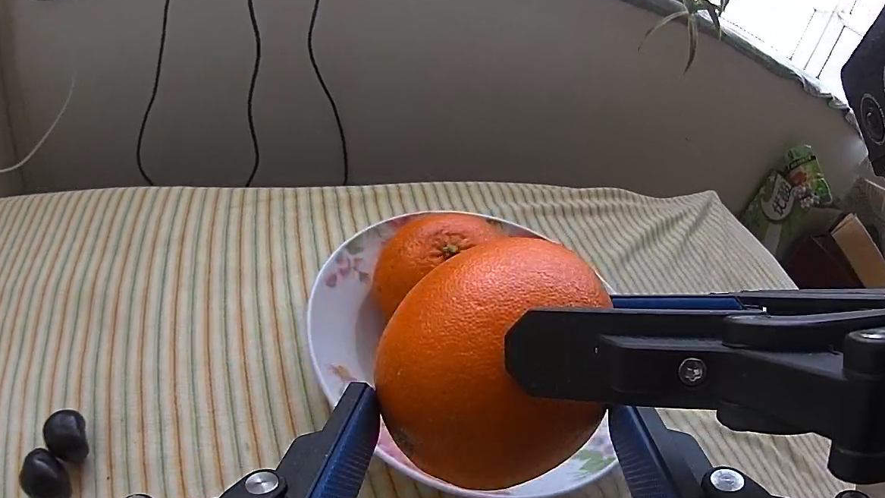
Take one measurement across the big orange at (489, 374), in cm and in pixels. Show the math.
True span ~ 6.5 cm
Edges: (481, 489), (499, 239)
Span in the image = sqrt((499 - 481)**2 + (489 - 239)**2) = 251 px
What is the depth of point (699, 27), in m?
0.514
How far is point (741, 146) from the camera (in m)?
0.714
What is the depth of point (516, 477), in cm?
10.7
